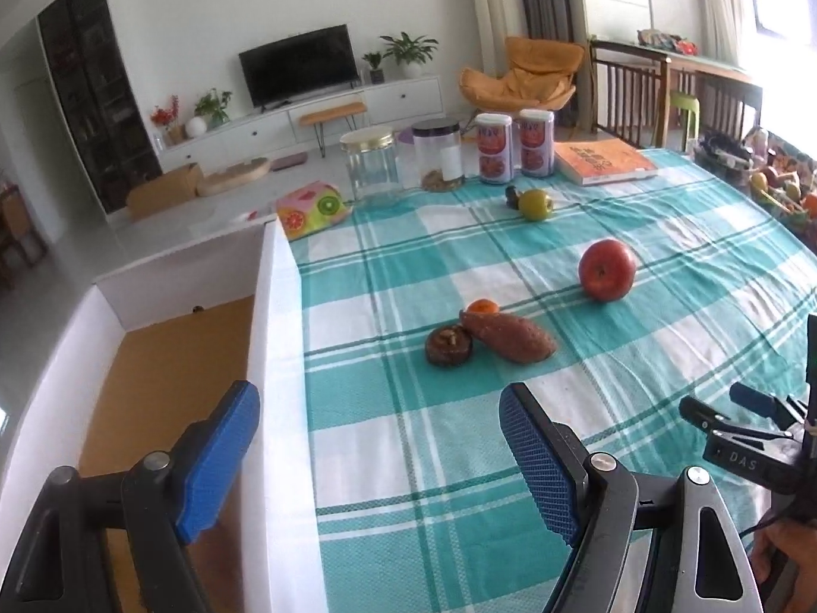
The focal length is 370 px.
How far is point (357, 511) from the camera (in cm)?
24.4
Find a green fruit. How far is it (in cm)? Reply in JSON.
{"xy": [535, 201], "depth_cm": 48.0}
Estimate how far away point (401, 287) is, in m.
0.443
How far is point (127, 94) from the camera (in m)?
2.179
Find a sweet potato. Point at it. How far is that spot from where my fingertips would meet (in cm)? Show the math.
Where the fingertips would meet: pixel (376, 383), depth ≈ 13.1 cm
Sweet potato: pixel (515, 338), depth ≈ 31.0 cm
Forward = object depth − fingertip depth = 31.0 − 13.1 = 17.9 cm
Right of the fingertips ≈ 12.4 cm
Down from the fingertips ≈ 1.1 cm
Distance = √(forward² + right² + down²) = √(17.9² + 12.4² + 1.1²) = 21.8 cm
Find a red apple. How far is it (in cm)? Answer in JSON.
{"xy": [607, 266], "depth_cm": 32.5}
